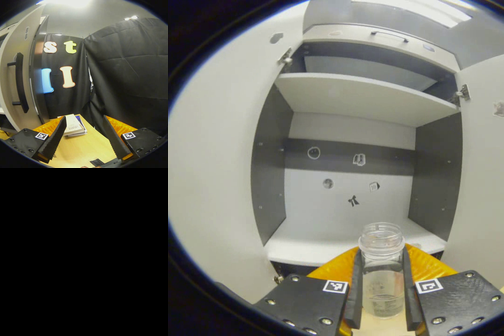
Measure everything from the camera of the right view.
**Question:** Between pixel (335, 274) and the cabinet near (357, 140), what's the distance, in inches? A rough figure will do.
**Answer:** 21 in

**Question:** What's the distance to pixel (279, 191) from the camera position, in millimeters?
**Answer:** 489 mm

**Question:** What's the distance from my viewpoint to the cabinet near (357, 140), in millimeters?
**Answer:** 556 mm

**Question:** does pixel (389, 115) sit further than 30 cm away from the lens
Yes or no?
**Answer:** yes

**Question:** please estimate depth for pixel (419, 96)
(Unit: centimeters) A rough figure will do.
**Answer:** 30 cm

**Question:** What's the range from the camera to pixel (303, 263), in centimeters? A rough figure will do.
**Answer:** 28 cm

